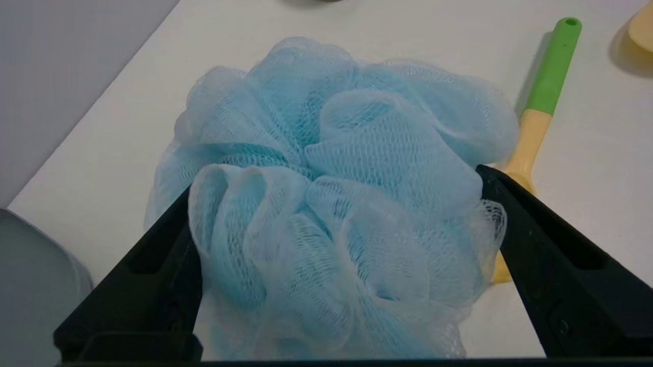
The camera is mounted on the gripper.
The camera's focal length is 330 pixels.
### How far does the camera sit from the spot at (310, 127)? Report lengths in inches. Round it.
4

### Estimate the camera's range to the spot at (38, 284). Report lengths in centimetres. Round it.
21

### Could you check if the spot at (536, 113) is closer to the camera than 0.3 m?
Yes.

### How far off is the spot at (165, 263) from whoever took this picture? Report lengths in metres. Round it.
0.08

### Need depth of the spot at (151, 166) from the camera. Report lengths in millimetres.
232

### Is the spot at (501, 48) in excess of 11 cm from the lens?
Yes.

